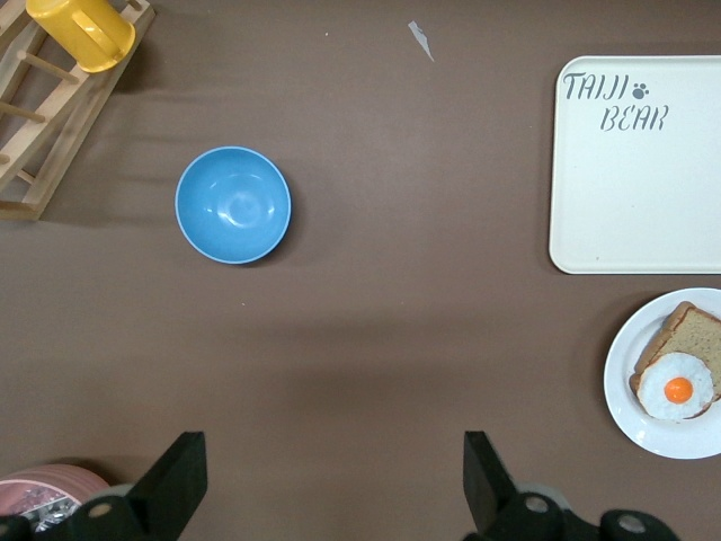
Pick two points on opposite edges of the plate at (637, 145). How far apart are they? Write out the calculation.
Physical size ≈ 26.8 cm
Edges: (634, 56), (634, 273)
Size in pixels = 273 - 56 = 217 px
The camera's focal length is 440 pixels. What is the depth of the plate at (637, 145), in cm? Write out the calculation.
Distance = focal length * physical size / size in pixels = 440 * 26.8 / 217 = 54.3 cm
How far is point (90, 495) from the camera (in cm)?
53.2
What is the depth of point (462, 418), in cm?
58.2
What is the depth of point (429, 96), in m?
0.541
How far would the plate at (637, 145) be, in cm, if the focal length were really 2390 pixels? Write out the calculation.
Distance = focal length * physical size / size in pixels = 2390 * 26.8 / 217 = 295.2 cm
